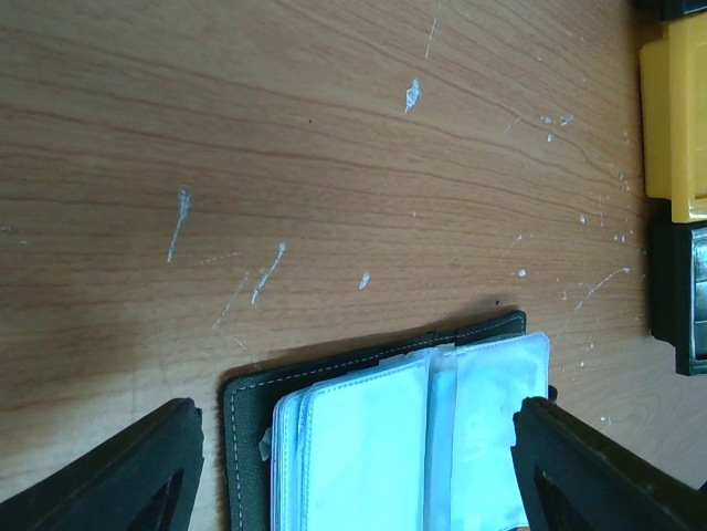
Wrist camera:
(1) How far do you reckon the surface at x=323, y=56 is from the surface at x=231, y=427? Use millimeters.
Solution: roughly 116 mm
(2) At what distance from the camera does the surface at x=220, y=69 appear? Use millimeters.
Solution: roughly 116 mm
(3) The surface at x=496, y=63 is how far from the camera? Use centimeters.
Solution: roughly 18.9 cm
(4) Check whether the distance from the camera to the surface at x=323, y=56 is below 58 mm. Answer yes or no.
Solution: no
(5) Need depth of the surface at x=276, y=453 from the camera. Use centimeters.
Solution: roughly 12.6 cm
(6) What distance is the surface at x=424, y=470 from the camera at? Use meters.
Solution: roughly 0.176 m
